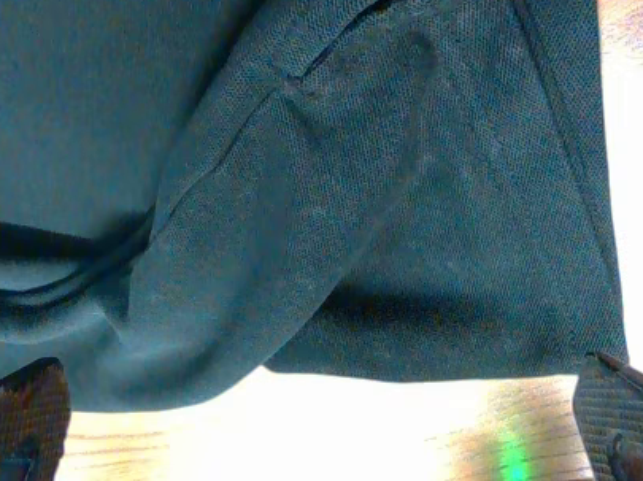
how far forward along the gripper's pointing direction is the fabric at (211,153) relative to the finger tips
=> That'd be 6.7 centimeters.
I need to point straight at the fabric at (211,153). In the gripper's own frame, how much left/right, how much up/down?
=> You'd move 3.0 centimeters to the left and 2.5 centimeters up.
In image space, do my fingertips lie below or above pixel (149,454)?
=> The fingertips appear above pixel (149,454) in the frame.
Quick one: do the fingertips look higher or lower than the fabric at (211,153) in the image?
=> In the image, the fingertips appear lower than the fabric at (211,153).
